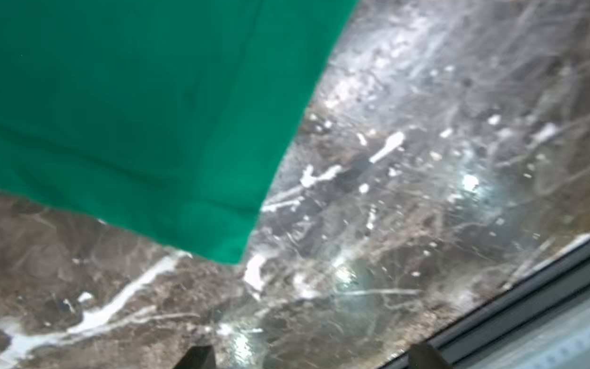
Point column 387, row 112 lies at roughly 11 cm from the camera.
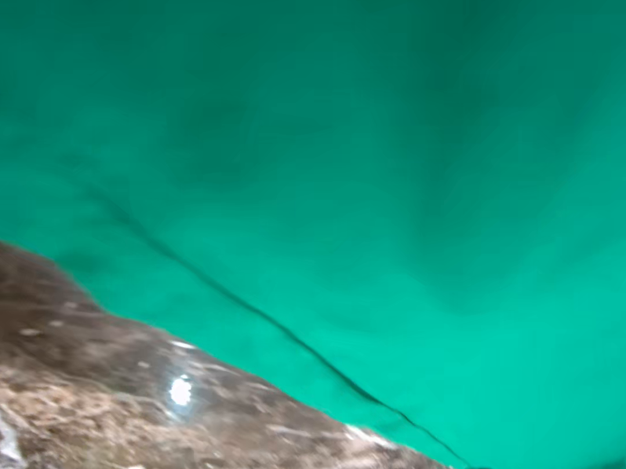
Point column 498, row 314 lies at roughly 13 cm from the camera.
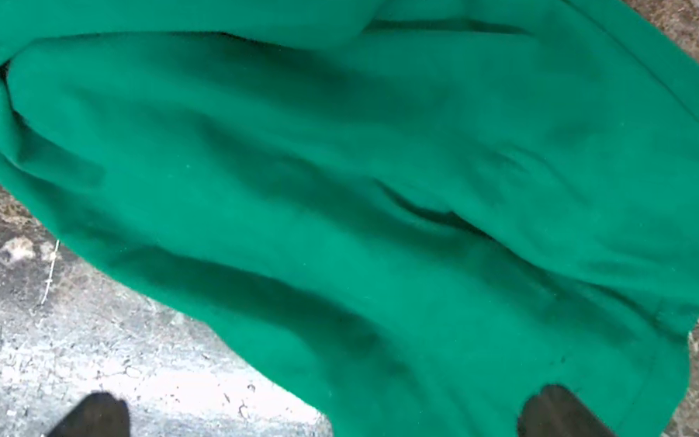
Point column 455, row 221 lies at roughly 25 cm from the camera.
